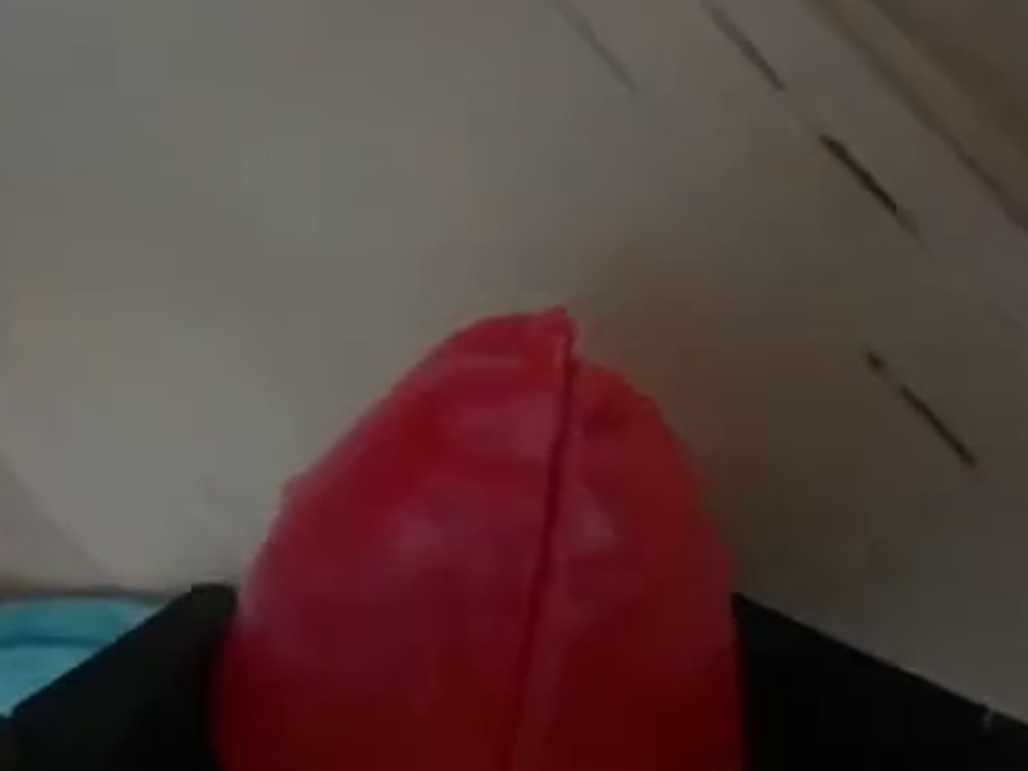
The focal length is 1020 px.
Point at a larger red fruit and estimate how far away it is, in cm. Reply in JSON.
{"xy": [481, 719], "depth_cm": 7.3}
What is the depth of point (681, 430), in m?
0.101
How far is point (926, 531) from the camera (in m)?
0.094
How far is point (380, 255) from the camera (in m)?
0.108
